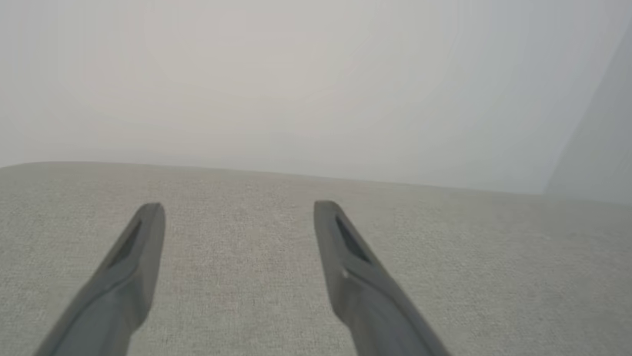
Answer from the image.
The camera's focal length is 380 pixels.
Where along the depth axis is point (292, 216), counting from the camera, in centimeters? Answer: 37
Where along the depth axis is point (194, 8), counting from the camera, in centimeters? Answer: 51
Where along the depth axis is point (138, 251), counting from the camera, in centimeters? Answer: 8
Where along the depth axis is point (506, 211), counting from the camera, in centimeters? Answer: 44
